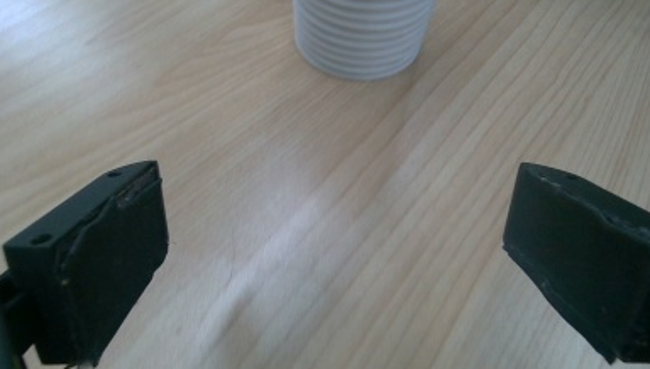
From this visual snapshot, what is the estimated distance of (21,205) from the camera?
6.06 inches

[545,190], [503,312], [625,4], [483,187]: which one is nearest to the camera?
[545,190]

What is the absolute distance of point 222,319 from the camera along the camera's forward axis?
13.6cm

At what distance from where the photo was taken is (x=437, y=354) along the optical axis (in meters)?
0.133

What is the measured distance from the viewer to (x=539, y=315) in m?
0.141

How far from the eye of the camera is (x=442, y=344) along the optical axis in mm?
134

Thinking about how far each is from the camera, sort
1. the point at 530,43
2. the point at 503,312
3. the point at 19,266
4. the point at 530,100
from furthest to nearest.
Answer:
1. the point at 530,43
2. the point at 530,100
3. the point at 503,312
4. the point at 19,266

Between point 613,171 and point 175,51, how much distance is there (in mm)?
231

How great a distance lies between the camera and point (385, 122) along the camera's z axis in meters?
0.183

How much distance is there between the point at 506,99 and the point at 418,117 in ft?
0.164

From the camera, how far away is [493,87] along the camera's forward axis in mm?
197

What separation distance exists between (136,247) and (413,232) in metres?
0.110

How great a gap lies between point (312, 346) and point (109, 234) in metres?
0.088

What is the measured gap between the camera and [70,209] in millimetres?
66

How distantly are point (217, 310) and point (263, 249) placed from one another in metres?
0.029

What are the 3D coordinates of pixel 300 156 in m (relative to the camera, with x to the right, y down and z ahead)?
(-0.012, -0.013, 0.172)

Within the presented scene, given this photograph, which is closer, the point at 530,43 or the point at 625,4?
the point at 530,43

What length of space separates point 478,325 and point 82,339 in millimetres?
128

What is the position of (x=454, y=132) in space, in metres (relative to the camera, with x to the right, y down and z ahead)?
(0.063, -0.025, 0.181)

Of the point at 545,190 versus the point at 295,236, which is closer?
the point at 545,190

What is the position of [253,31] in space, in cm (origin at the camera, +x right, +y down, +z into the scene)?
(-4.2, -9.0, 21.2)

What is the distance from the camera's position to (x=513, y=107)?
191 mm
